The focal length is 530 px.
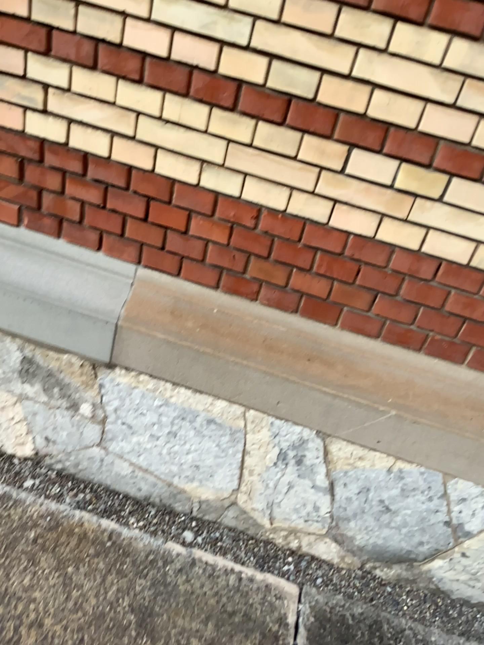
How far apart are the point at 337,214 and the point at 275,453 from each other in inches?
30.9

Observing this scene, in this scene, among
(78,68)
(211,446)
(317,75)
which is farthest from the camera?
(211,446)

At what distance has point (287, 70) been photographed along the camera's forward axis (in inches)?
50.2

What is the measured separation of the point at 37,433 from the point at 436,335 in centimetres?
138

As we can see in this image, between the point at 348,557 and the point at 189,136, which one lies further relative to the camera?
the point at 348,557

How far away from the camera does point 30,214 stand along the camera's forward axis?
1.61 metres

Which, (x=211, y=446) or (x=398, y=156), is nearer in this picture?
(x=398, y=156)

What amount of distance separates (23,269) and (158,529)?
38.5 inches

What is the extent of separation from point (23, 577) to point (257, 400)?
876 mm

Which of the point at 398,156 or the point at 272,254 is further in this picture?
the point at 272,254

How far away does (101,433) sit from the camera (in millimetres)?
1815

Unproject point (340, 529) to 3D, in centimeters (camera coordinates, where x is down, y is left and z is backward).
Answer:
(73, -34, -180)

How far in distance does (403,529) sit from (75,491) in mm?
1127

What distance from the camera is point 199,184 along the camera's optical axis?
1451mm

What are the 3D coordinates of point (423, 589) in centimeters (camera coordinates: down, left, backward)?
(94, -63, -182)

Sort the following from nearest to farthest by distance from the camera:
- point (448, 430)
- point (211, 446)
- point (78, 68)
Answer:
point (78, 68) → point (448, 430) → point (211, 446)

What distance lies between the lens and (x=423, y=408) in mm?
1542

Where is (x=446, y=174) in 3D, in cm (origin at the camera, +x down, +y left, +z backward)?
(-35, -51, -131)

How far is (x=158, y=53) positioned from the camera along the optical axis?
132 cm

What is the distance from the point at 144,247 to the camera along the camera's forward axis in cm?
157

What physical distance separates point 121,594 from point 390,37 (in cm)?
168

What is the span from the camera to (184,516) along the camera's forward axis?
188cm

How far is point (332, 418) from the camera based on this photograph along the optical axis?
1.59m
